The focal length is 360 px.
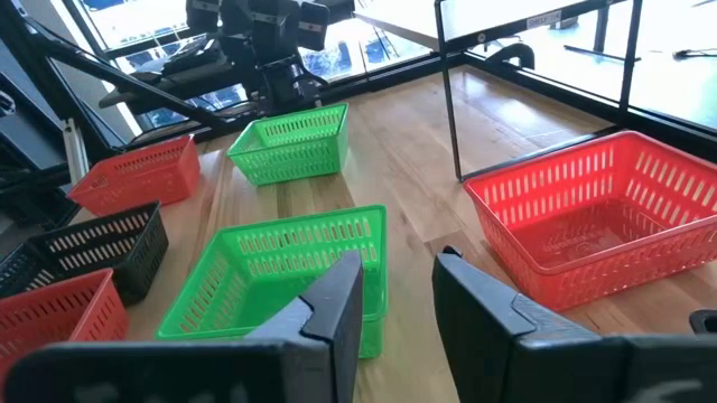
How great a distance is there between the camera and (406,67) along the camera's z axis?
2.449 ft

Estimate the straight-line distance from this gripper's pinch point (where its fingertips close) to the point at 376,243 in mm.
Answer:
199

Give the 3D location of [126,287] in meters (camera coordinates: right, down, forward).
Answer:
(-0.222, 0.079, 0.333)

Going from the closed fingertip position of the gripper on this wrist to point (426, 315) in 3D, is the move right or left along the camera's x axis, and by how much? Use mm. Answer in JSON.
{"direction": "right", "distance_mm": 34}

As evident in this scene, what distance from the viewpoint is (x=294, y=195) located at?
1.488 ft

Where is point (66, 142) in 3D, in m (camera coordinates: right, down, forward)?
(-0.511, -0.100, 0.614)

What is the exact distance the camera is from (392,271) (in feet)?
1.014

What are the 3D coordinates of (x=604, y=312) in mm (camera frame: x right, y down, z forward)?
(157, 73, 236)

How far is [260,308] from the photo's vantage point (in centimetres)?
30.4

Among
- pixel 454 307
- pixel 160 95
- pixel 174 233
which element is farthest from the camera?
pixel 160 95

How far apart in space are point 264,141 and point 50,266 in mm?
304

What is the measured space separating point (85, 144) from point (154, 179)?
0.282 metres

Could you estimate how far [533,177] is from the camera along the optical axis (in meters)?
0.301

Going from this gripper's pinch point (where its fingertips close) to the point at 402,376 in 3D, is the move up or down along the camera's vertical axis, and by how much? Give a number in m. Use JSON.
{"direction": "down", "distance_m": 0.093}

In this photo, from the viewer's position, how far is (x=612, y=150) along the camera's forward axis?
302 millimetres

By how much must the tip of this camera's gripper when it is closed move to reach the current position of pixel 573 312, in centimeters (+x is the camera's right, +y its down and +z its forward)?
(12.8, 5.6, 13.2)

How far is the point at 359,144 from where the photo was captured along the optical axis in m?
0.536

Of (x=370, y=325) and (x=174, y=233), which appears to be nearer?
(x=370, y=325)

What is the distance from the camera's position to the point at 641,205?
29.7 centimetres

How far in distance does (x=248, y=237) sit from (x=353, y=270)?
0.244 meters

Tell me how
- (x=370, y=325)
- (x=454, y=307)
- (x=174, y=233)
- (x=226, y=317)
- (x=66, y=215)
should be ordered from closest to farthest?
(x=454, y=307) < (x=370, y=325) < (x=226, y=317) < (x=174, y=233) < (x=66, y=215)

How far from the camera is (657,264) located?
0.236 meters

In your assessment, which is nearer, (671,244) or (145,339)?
(671,244)

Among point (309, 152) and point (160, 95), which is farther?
point (160, 95)

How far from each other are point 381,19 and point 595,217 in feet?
1.205

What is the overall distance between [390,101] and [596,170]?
418 mm

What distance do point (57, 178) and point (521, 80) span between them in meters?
0.843
